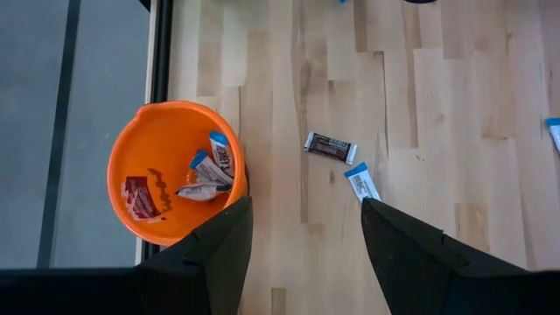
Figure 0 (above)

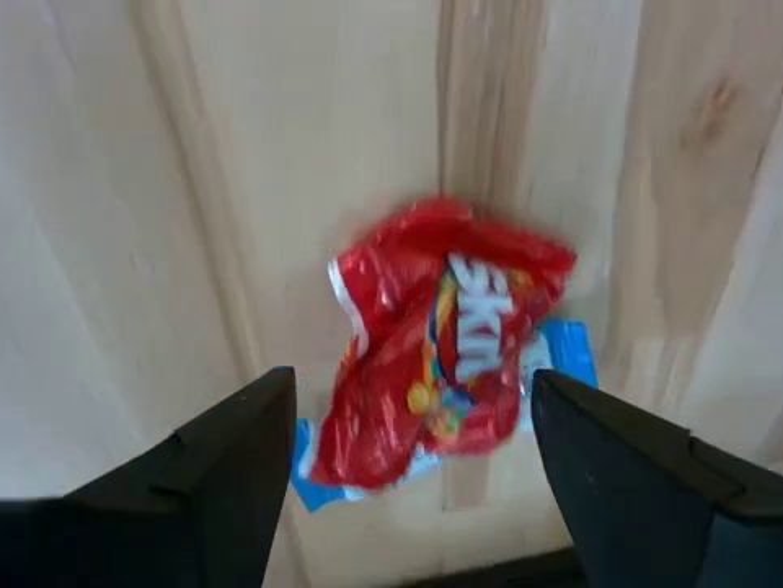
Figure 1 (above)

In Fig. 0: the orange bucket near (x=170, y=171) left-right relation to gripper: Left
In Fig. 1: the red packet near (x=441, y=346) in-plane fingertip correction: Right by 0.6 cm; up by 0.6 cm
